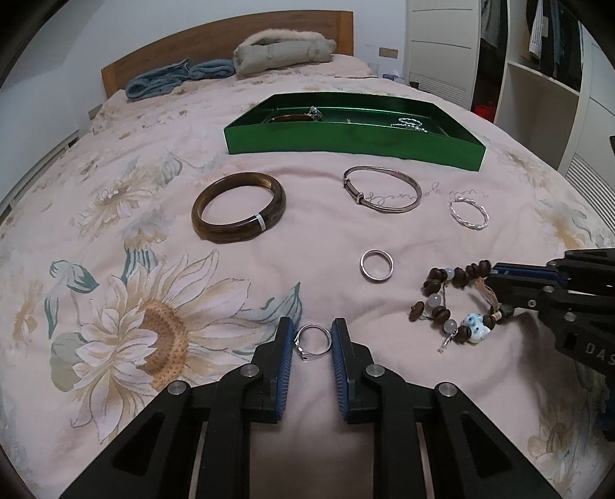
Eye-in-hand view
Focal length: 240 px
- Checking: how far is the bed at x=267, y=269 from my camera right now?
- I'd estimate 5.4 inches.
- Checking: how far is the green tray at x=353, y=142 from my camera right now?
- I'd estimate 9.2 inches.
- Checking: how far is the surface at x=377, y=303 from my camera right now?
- I'd estimate 4.7 inches.
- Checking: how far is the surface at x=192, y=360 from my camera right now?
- I'd estimate 3.8 inches.
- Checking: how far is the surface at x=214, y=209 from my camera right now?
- I'd estimate 7.0 inches.
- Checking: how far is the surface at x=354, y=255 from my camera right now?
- I'd estimate 5.6 inches.
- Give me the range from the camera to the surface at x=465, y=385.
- Approximately 3.3 inches.
